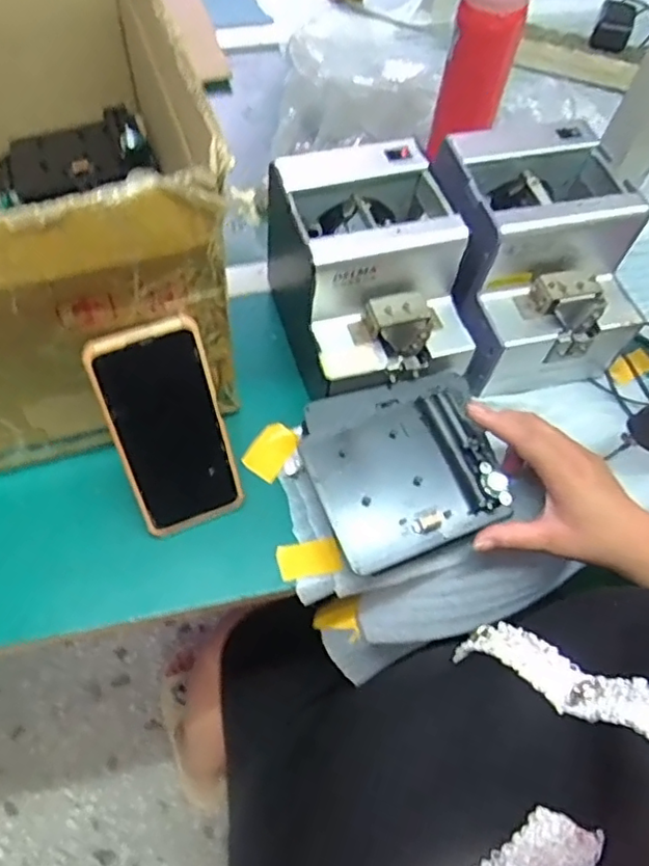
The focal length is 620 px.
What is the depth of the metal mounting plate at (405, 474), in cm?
48.2
